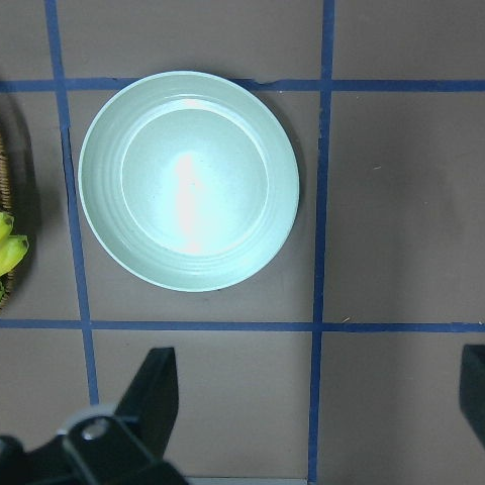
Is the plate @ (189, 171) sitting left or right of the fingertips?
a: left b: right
a
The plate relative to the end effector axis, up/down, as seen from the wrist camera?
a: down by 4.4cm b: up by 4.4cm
b
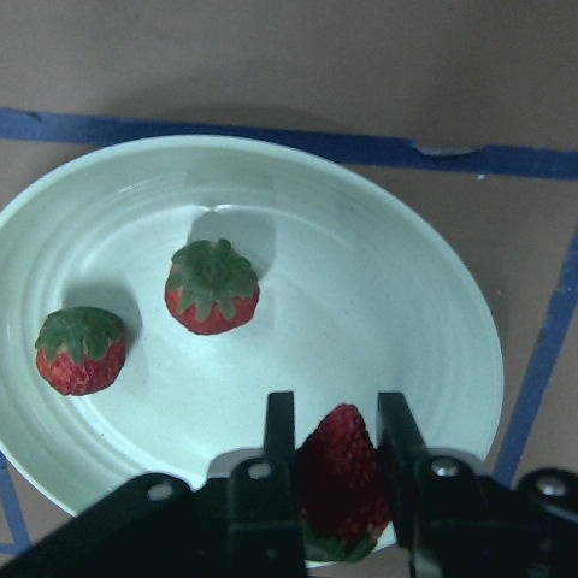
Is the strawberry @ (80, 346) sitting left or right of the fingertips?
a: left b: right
a
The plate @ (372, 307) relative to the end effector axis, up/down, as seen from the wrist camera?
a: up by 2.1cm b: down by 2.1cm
a
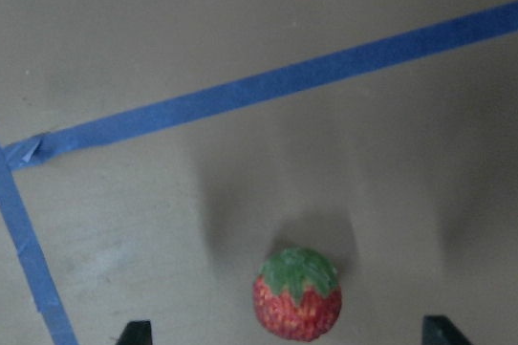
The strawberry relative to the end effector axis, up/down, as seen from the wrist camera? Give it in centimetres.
Up by 1.8cm.
